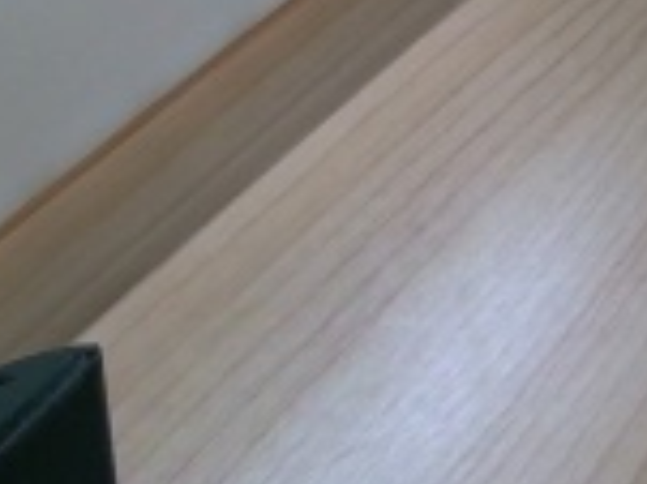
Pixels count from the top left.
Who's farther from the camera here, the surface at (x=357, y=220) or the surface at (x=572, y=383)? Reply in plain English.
The surface at (x=357, y=220) is deeper.
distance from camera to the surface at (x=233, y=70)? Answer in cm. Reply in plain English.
Around 19.2 centimeters.
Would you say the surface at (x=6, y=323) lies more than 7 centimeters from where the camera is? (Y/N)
Y.
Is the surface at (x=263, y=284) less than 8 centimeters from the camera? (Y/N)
N.
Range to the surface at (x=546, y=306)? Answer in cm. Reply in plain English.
It's about 15.1 centimeters away.
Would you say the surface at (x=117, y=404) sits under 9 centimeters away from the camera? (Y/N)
N.
